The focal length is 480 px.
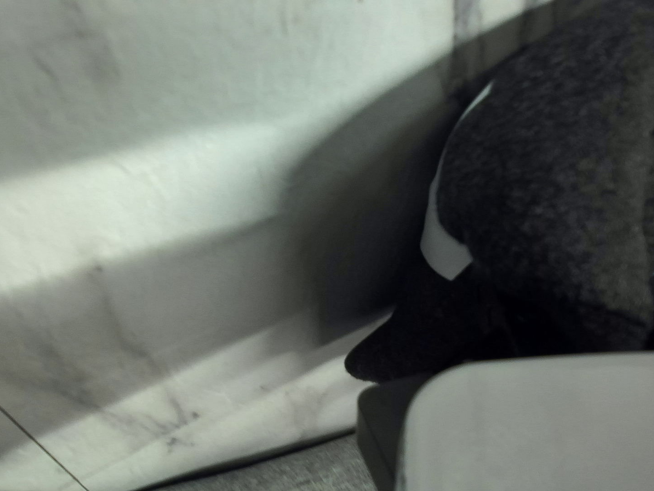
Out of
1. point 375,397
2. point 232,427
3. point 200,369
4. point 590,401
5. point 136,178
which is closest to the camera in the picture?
point 590,401

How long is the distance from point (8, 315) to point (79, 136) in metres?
0.061

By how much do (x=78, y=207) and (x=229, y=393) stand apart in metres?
0.154

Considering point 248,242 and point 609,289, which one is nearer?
point 609,289

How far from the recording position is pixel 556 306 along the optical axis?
0.108m

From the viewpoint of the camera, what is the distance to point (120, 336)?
0.559ft

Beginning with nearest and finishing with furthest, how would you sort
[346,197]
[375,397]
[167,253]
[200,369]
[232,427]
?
[375,397]
[167,253]
[346,197]
[200,369]
[232,427]

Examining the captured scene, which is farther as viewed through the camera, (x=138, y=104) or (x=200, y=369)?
(x=200, y=369)

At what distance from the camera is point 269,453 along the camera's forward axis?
0.359 metres

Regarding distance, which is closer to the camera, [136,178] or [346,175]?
[136,178]

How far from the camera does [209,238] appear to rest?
159 millimetres

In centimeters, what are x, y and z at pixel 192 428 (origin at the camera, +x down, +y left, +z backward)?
(9.8, 7.1, -25.9)

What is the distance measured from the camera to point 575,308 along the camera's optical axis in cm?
10.5

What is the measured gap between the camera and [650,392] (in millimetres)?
69

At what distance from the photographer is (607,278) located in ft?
0.334

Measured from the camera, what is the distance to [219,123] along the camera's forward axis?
129 millimetres

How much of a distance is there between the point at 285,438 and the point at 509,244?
11.46 inches

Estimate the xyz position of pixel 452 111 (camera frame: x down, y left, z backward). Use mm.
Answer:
(-51, -48, -182)

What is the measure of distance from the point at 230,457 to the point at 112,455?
108 mm

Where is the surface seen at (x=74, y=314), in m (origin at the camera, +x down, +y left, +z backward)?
(0.021, 0.077, -0.151)

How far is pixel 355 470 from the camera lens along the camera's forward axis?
352 millimetres
